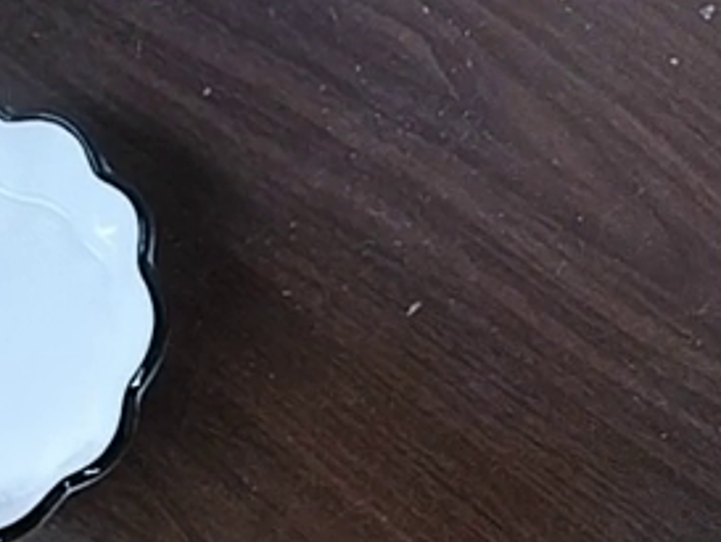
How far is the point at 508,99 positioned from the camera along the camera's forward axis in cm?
32.6

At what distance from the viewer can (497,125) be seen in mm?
321

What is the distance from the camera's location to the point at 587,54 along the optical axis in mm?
337

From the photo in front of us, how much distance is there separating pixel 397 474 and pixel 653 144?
0.156 metres

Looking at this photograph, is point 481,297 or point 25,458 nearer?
point 25,458

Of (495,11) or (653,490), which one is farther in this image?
(495,11)

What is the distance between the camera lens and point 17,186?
0.275 metres

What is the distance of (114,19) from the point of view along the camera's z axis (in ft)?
1.052

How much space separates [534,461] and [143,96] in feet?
0.603

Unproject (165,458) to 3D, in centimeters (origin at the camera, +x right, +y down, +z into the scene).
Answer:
(-5.9, 5.8, 26.8)

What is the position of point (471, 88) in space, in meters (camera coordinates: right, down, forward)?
(0.042, -0.066, 0.325)

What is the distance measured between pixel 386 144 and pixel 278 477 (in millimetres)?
121

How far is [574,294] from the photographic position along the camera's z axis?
11.86 inches

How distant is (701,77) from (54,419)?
0.893 feet

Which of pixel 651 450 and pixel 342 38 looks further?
pixel 342 38

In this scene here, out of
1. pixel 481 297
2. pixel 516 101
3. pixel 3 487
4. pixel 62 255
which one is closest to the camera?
pixel 3 487

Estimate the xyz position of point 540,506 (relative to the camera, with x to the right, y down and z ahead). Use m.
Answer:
(0.058, 0.074, 0.275)

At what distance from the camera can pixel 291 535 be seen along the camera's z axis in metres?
0.264

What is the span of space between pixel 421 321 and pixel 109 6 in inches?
6.57

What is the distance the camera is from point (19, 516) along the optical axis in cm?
21.7

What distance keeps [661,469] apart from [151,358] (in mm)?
169

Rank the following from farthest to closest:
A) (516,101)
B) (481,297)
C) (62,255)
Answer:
(516,101)
(481,297)
(62,255)

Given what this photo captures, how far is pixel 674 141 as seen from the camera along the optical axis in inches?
12.88
